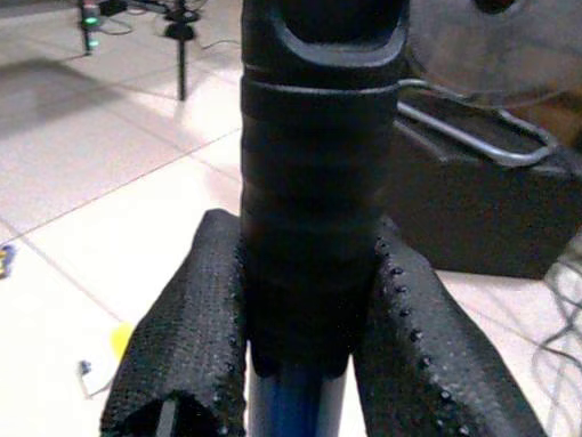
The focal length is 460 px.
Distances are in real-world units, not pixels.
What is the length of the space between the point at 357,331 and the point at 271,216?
0.092 ft

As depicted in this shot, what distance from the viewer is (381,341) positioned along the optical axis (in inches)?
2.79

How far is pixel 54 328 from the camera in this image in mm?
839

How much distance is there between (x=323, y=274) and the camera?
0.237 feet

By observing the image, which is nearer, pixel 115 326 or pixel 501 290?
pixel 115 326

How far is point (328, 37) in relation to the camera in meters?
0.064

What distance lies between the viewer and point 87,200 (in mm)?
1127

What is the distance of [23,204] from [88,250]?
0.237m

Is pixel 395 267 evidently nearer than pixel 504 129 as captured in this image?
Yes

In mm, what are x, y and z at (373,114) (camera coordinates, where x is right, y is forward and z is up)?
(11, 64, 14)

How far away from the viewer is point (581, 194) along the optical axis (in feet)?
3.410

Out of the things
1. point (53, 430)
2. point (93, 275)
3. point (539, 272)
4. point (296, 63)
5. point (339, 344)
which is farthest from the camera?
point (539, 272)

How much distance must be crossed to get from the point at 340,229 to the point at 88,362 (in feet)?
2.720

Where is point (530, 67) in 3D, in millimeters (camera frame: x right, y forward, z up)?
(484, 948, 306)

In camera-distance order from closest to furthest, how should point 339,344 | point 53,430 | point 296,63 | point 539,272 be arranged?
point 296,63 → point 339,344 → point 53,430 → point 539,272

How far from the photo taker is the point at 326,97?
0.197ft

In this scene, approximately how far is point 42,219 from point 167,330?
3.733ft

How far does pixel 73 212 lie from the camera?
108.2cm

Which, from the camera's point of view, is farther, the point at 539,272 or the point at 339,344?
the point at 539,272

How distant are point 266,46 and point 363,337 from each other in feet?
0.163

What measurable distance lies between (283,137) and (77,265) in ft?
3.318

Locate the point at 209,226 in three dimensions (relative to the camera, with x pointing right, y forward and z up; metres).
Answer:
(-0.016, 0.087, -0.001)

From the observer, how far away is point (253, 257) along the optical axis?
0.247 feet
